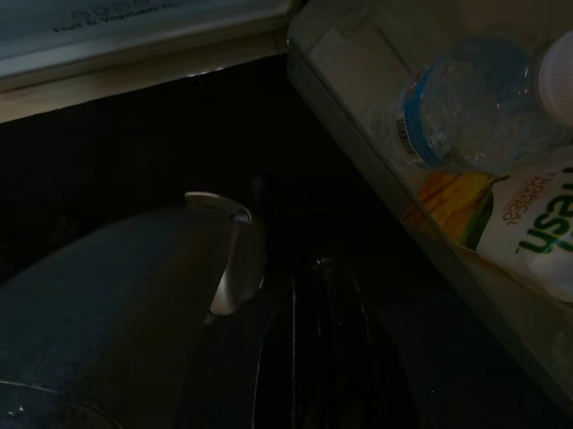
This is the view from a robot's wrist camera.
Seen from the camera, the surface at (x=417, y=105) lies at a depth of 20.5 centimeters.
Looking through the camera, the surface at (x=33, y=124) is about 59.0 centimeters away.
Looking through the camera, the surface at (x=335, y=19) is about 39.7 centimeters away.
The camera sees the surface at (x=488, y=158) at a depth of 18.8 centimeters.
